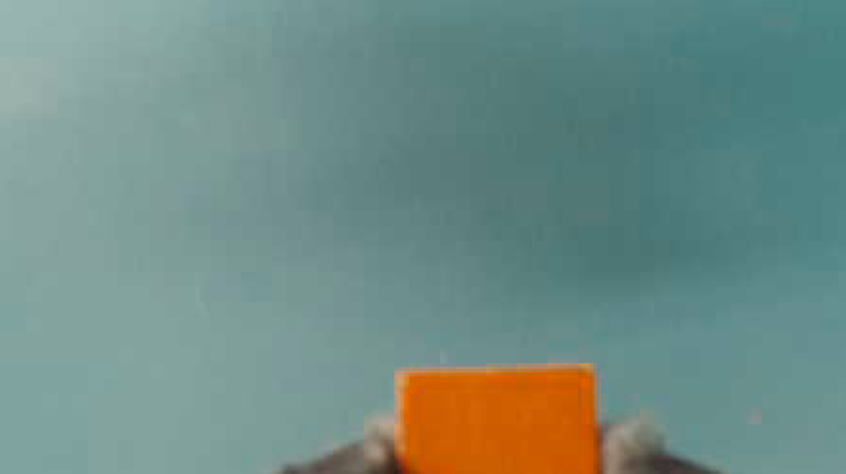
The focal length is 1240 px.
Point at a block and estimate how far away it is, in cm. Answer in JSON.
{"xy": [500, 467], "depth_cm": 14.6}
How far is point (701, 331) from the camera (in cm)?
31.4
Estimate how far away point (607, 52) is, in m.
0.32
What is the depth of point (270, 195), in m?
0.33
